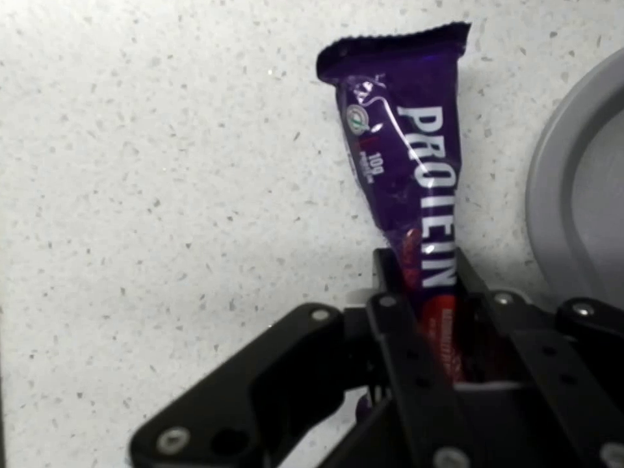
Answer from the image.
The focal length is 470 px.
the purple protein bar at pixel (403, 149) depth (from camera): 136 mm.
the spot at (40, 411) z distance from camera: 222 mm.
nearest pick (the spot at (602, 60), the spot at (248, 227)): The spot at (602, 60).
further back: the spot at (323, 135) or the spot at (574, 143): The spot at (323, 135).
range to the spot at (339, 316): 121 mm.
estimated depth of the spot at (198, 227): 198 mm.
